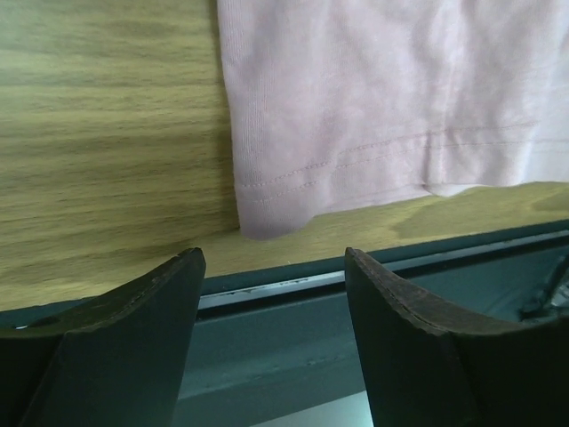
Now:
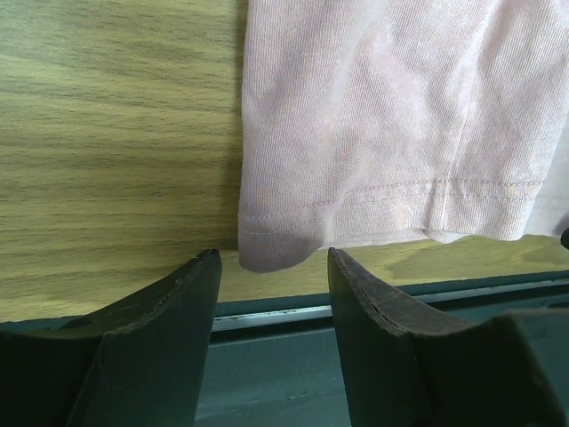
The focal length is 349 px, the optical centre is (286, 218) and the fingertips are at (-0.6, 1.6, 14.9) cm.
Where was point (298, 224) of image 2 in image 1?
[294, 189]
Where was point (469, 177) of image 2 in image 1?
[464, 125]
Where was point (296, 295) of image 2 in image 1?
[304, 262]
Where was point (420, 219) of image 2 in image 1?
[418, 174]
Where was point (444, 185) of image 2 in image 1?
[439, 137]
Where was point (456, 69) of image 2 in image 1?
[438, 14]
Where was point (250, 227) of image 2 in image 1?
[247, 195]
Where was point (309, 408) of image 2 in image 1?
[330, 372]
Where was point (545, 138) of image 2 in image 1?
[537, 75]
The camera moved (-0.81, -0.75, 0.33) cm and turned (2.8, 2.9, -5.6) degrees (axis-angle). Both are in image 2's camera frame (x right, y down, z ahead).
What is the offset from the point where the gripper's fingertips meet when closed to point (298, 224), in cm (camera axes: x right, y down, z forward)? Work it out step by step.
In image 1: (294, 189)
Lens distortion: small
Corrected for the turn = (294, 189) rotated by (-2.8, -2.9, 5.6) degrees = (278, 206)
Parallax in x = 278 - 298 = -20 px
Pixels from centre = 278 - 286 = -8 px
Depth = (focal length * move right - pixels from centre * move ahead) / parallax = (349 * (-0.81) - (-8) * 0.33) / (-20) = (-282.69 - (-2.64)) / (-20) = -280.05 / (-20) = 14.0 cm
Right of the camera = (x - centre x) * depth / focal length = (298 - 286) * 14.0 / 349 = 0.5 cm
Down from the camera = (y - centre y) * depth / focal length = (224 - 218) * 14.0 / 349 = 0.2 cm
From the fingertips = (right, down, depth) - fingertips = (0.5, 0.2, 14.0) - (-0.6, 1.6, 14.9) = (1.1, -1.4, -0.9) cm
Between the fingers? maybe
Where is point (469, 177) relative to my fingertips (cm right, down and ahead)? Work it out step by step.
In image 1: (464, 125)
Lens distortion: small
Corrected for the turn = (464, 125) rotated by (-2.8, -2.9, 5.6) degrees = (448, 161)
Parallax in x = 448 - 469 = -21 px
Pixels from centre = 448 - 286 = 162 px
Depth = (focal length * move right - pixels from centre * move ahead) / parallax = (349 * (-0.81) - 162 * 0.33) / (-21) = (-282.69 - 53.46) / (-21) = -336.15 / (-21) = 16.0 cm
Right of the camera = (x - centre x) * depth / focal length = (469 - 286) * 16.0 / 349 = 8.4 cm
Down from the camera = (y - centre y) * depth / focal length = (177 - 218) * 16.0 / 349 = -1.9 cm
From the fingertips = (right, down, depth) - fingertips = (8.4, -1.9, 16.0) - (-0.6, 1.6, 14.9) = (9.0, -3.5, 1.1) cm
Between the fingers? no
